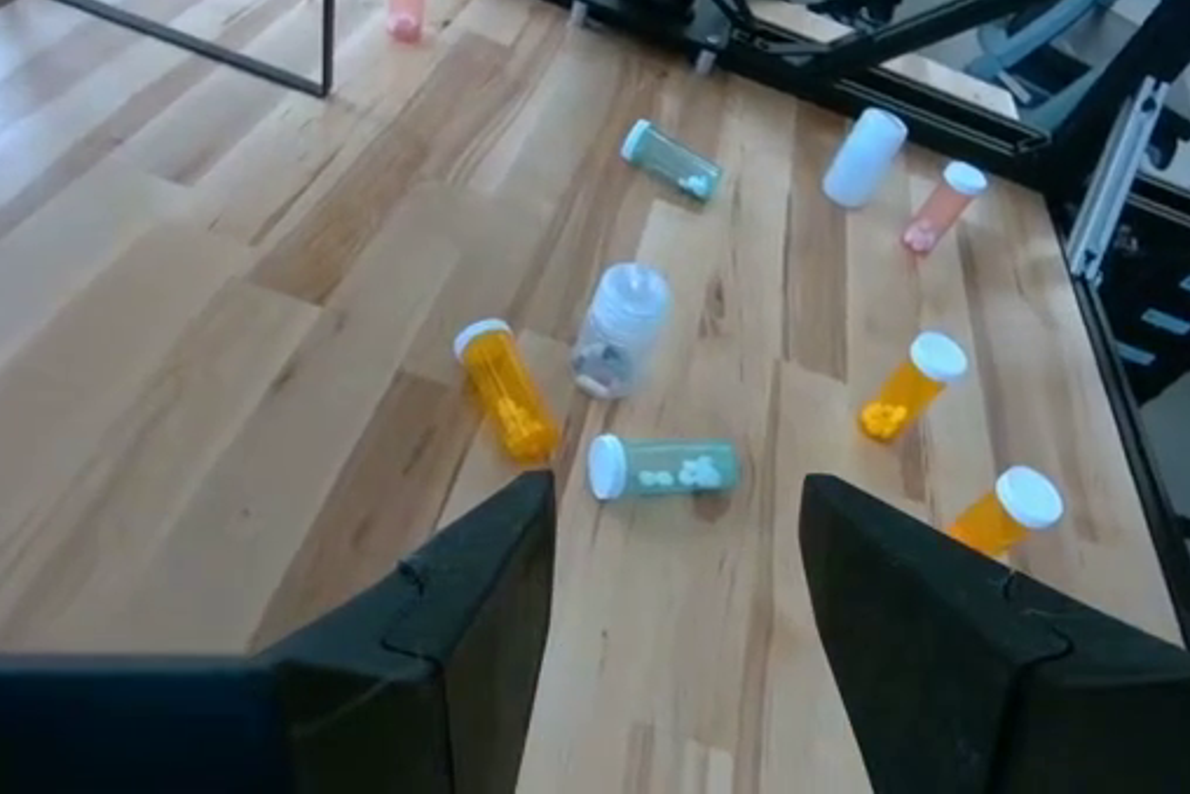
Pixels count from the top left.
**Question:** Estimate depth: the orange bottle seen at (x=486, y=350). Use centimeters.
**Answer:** Approx. 34 centimeters.

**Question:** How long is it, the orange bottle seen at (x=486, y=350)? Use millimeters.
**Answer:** Approx. 69 millimeters.

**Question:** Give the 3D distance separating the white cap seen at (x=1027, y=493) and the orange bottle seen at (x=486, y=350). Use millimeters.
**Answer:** Approx. 241 millimeters.

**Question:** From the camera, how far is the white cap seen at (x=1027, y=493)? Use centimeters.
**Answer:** Approx. 32 centimeters.

